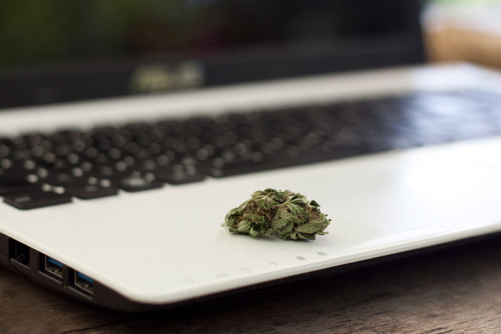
The longest measurement of the cannabis bud at (278, 216) is around 25 mm.
End to end, the black keyboard key at (36, 200) spans about 18 mm.
